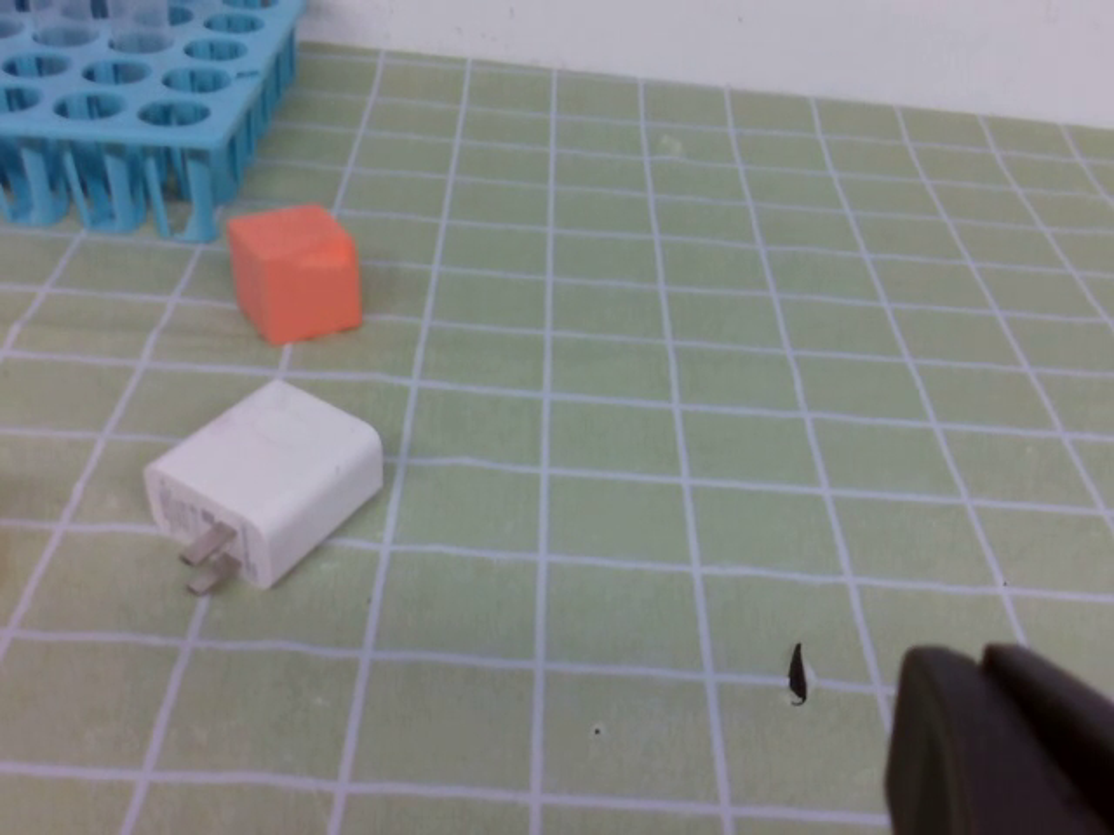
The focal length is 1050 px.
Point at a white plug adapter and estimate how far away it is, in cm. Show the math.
Position in the image: (265, 479)
Edge pixels: (186, 541), (361, 421)
Size in pixels = √((361 − 186)² + (541 − 421)²) = 212 px
Actual size ≈ 6.3 cm
Distance = focal length × actual size / size in pixels = 1050 × 6.3 / 212 = 31.2 cm
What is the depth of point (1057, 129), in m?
0.613
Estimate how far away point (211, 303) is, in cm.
41.5
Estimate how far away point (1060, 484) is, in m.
0.382
